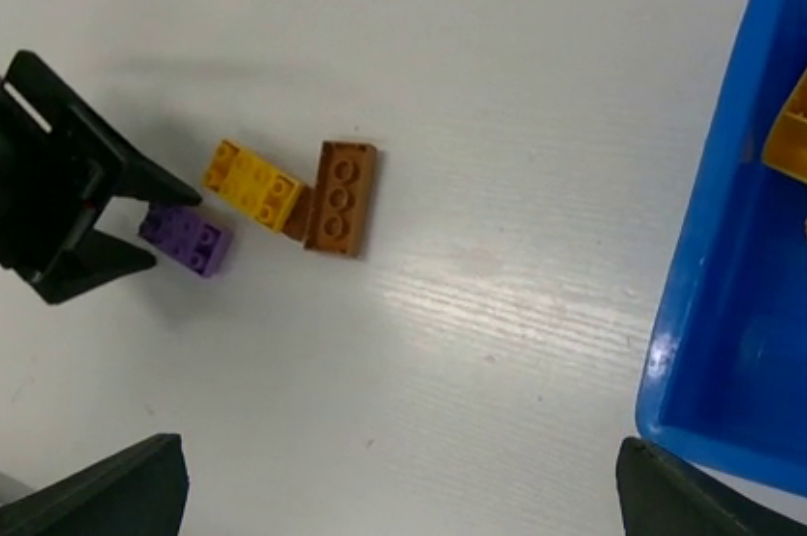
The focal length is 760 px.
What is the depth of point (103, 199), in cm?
39.3
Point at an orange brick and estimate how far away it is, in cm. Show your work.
Position in the image: (348, 164)
Edge pixels: (330, 251), (352, 143)
Apparent size = sqrt((352 - 330)^2 + (251 - 143)^2) = 110 px
Actual size ≈ 6.1 cm
Distance = focal length * actual size / apparent size = 760 * 6.1 / 110 = 42.1 cm
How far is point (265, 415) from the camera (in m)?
0.449
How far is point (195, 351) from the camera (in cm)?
47.4
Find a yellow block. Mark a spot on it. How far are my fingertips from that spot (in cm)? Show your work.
Where the fingertips would meet: pixel (398, 454), depth ≈ 14.9 cm
Yellow block: pixel (242, 178), depth ≈ 43.0 cm
Forward = object depth - fingertip depth = 43.0 - 14.9 = 28.1 cm
Right of the fingertips ≈ -10.0 cm
Down from the fingertips ≈ -12.1 cm
Total distance = sqrt(forward^2 + right^2 + down^2) = sqrt(28.1^2 + (-10.0)^2 + (-12.1)^2) = 32.2 cm
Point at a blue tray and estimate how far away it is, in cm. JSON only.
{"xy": [790, 376], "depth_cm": 33.0}
